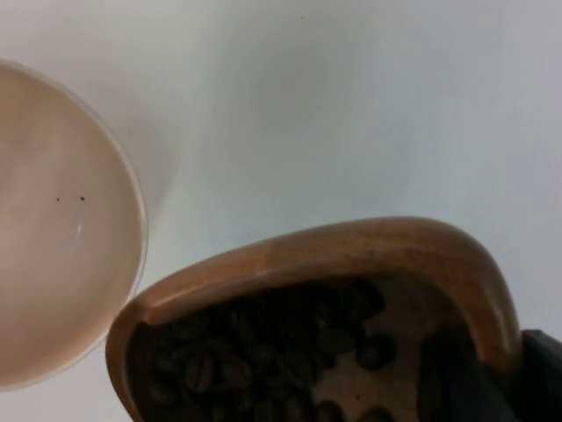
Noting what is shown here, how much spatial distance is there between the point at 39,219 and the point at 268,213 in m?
0.15

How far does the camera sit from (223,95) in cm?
35.7

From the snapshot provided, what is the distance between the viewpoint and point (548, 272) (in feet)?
1.21

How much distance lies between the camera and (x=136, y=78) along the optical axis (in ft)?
1.16

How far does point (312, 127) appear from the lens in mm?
360

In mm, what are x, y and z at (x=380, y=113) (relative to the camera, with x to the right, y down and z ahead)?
(68, -76, 363)

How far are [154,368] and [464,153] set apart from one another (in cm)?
29.2

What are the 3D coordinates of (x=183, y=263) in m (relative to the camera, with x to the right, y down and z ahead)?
(-0.064, 0.024, 0.353)

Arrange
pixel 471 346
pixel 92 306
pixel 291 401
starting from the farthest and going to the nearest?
1. pixel 92 306
2. pixel 291 401
3. pixel 471 346

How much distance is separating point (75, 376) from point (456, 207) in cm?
27.4

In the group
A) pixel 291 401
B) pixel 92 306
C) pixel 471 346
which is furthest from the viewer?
pixel 92 306

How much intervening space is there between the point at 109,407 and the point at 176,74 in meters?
0.22

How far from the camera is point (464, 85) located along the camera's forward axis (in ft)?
1.21

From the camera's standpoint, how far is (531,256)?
0.37m

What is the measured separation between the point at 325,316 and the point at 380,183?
247 mm

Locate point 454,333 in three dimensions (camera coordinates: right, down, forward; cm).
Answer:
(3.8, 2.4, 11.8)

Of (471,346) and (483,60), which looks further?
(483,60)

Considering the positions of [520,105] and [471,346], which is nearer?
[471,346]

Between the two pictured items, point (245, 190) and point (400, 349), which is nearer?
point (400, 349)

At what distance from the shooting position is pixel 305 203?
35.9 cm

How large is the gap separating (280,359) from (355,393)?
21 mm

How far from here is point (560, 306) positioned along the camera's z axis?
36.8 cm

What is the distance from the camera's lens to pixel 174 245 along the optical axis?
353 millimetres
